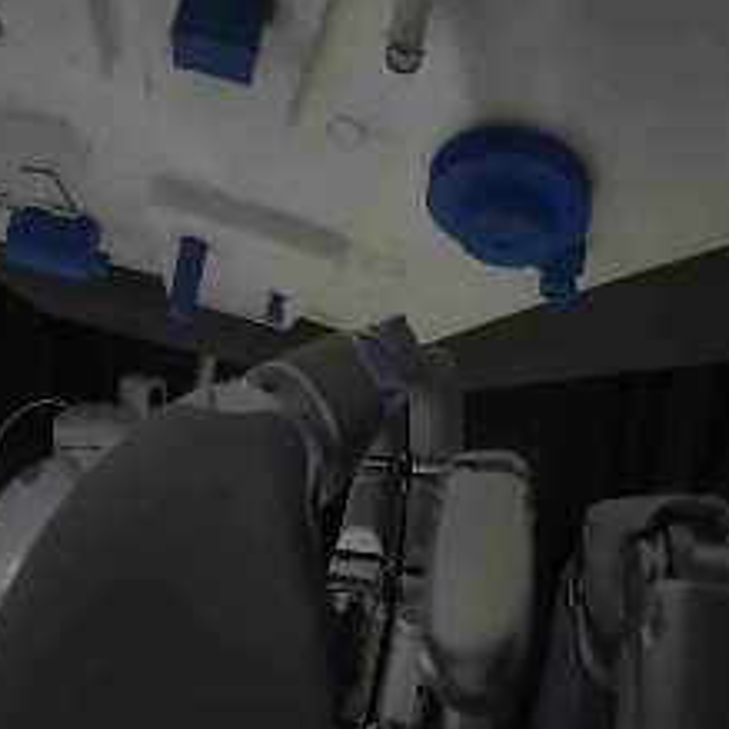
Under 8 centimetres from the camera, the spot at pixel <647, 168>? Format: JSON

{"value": false}

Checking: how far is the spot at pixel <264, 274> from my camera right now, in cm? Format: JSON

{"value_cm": 27.8}

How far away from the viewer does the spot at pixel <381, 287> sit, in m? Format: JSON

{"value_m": 0.301}

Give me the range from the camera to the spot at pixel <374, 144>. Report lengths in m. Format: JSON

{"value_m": 0.172}

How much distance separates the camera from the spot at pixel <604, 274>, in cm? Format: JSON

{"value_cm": 21.1}

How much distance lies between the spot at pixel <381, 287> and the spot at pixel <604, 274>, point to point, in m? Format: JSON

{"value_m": 0.140}

